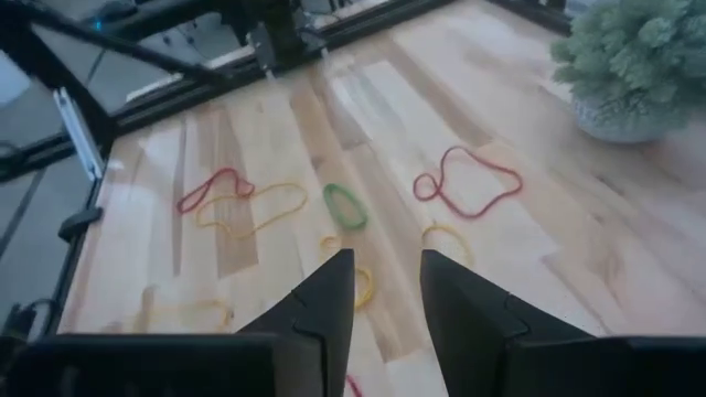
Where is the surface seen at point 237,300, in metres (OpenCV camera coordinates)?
(-0.114, 0.098, 0.351)

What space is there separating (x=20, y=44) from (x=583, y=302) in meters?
0.76

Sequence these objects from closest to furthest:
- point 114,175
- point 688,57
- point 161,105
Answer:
point 688,57
point 114,175
point 161,105

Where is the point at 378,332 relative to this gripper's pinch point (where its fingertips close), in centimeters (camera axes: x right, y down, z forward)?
(1.0, 9.0, 18.7)

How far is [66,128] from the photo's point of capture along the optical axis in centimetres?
58.2

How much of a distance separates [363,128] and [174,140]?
1.067 ft

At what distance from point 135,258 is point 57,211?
0.716 ft

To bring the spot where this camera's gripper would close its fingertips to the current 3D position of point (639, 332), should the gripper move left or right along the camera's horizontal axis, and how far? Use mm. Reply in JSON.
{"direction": "right", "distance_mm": 190}

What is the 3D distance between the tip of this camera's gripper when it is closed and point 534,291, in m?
0.23

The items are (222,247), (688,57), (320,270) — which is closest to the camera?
(320,270)

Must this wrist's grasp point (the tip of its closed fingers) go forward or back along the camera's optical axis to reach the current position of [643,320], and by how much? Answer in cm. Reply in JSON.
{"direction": "forward", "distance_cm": 14.5}

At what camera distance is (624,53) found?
0.923 feet

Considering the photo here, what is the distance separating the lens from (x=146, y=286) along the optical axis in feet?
1.29

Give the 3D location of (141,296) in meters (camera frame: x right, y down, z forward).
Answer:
(-0.230, 0.103, 0.385)

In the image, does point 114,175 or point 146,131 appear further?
point 146,131

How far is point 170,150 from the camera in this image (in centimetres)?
57.0

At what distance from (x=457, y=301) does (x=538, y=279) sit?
0.833 ft

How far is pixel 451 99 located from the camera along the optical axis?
1.566ft

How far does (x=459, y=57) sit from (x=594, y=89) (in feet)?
0.87

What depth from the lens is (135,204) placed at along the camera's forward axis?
498 millimetres

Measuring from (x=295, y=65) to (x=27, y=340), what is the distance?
53.2 centimetres

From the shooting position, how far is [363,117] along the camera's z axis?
1.640ft

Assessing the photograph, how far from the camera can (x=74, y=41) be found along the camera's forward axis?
1.780ft

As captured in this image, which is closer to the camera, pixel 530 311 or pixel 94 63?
pixel 530 311

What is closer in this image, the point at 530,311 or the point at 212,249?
the point at 530,311

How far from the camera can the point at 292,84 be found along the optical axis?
61.4cm

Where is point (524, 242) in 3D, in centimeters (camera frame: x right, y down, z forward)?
(15.1, 3.6, 31.7)
